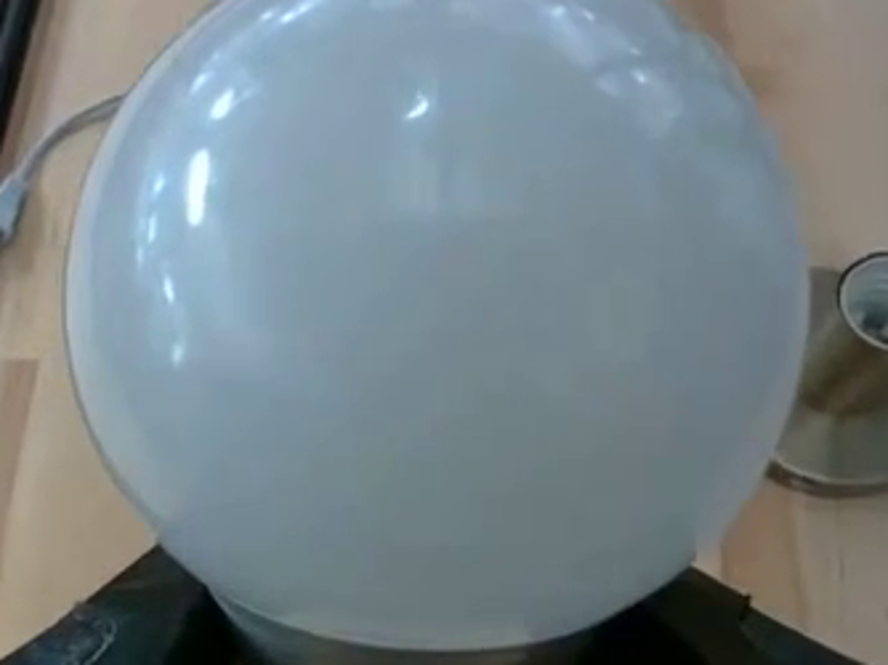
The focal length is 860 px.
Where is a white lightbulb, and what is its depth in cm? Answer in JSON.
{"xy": [434, 277], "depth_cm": 6.0}
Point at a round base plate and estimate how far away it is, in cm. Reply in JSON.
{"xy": [854, 453], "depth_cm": 35.0}
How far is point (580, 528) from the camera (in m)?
0.062
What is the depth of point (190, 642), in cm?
7.0
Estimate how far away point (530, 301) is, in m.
0.060
